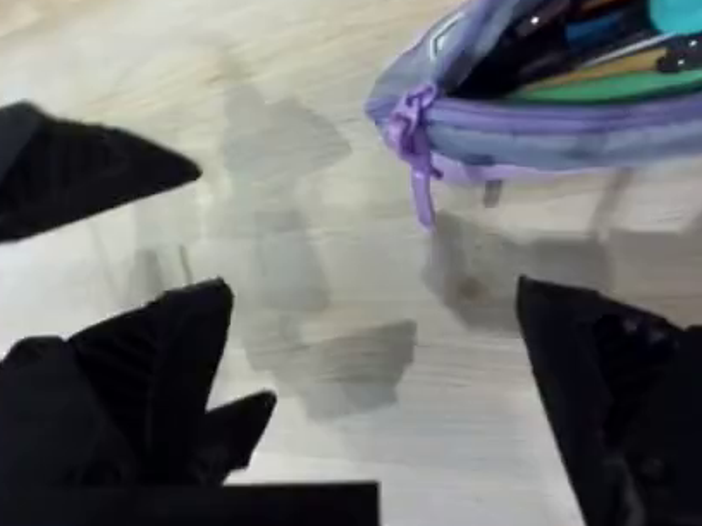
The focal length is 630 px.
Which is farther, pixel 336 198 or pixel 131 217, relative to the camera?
pixel 131 217

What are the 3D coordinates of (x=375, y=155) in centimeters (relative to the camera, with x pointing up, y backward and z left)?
(5.8, -33.9, -1.4)

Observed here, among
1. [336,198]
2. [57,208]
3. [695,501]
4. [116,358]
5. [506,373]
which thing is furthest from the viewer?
[336,198]

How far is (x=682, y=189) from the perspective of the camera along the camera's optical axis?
0.863ft

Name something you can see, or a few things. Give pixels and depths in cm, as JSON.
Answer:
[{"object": "bag", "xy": [620, 128], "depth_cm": 18.4}]

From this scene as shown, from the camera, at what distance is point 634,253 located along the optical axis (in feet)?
0.906

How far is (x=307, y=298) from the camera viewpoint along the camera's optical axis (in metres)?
0.374

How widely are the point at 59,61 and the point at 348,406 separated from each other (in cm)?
33.4

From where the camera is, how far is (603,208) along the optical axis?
281 millimetres

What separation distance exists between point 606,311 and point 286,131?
0.252 m

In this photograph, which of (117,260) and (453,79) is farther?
(117,260)

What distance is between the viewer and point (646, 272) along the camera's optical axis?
0.274 m

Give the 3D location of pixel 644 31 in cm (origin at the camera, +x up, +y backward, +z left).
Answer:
(8.9, -23.6, -11.3)

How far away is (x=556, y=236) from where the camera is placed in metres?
0.293

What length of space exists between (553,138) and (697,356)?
89 millimetres

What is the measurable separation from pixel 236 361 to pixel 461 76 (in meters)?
0.256

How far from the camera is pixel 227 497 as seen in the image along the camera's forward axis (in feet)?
0.333

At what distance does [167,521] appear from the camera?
98 millimetres
